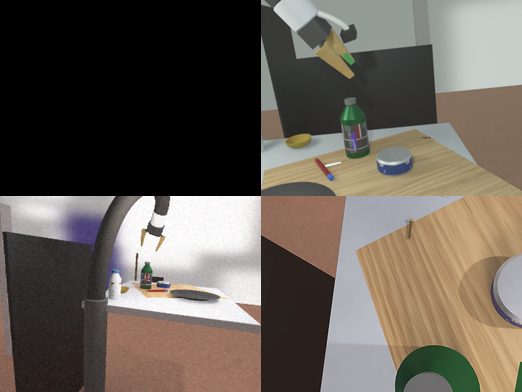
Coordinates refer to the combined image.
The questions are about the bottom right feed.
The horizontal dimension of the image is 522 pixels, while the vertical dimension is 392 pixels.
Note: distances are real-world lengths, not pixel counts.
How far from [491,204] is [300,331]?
70.1cm

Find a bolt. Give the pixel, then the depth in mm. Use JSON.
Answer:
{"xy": [410, 226], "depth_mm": 341}

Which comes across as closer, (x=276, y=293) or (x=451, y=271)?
(x=451, y=271)

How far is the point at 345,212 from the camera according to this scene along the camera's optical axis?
38.7 cm

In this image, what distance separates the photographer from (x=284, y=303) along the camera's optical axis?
726mm

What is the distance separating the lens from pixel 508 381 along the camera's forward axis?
0.265 metres

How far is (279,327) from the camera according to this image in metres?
0.706

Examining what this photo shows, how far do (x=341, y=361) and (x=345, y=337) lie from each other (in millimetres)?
34

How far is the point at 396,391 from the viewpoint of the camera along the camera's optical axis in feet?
0.619

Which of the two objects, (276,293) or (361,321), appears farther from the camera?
(276,293)

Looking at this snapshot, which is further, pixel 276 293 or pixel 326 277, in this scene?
pixel 326 277

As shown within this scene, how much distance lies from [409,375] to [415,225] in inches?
9.36

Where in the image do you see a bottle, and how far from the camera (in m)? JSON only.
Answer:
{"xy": [438, 365], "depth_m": 0.167}

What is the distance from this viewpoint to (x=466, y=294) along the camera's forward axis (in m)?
0.300

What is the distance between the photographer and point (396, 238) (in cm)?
34.9

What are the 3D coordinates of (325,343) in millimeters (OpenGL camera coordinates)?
(-267, -199, -944)

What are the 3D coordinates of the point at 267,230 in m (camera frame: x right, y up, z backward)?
(-0.930, 0.473, -1.738)

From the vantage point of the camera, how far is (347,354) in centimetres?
32.8

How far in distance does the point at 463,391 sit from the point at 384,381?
16.2cm
